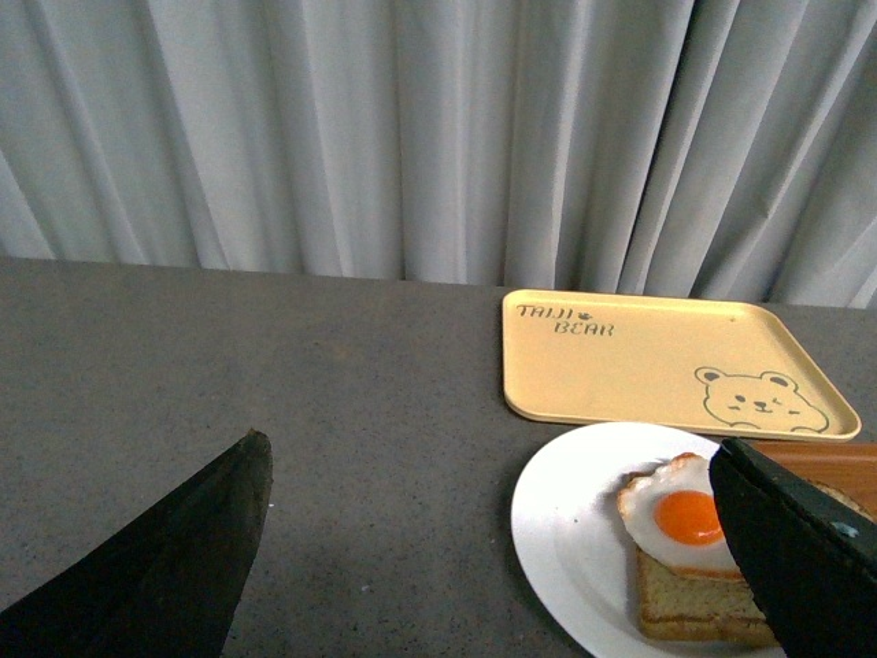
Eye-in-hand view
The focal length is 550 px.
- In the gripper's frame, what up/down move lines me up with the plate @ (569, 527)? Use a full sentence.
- In the end effector's frame, the vertical correction needed to align with the plate @ (569, 527) is 22.8 centimetres down.
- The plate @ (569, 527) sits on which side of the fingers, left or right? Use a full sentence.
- Measured against the claw, the plate @ (569, 527) lies right.
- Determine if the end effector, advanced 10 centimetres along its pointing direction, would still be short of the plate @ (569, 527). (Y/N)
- Y
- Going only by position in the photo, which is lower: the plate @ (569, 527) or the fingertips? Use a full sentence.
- In the photo, the plate @ (569, 527) appears lower than the fingertips.
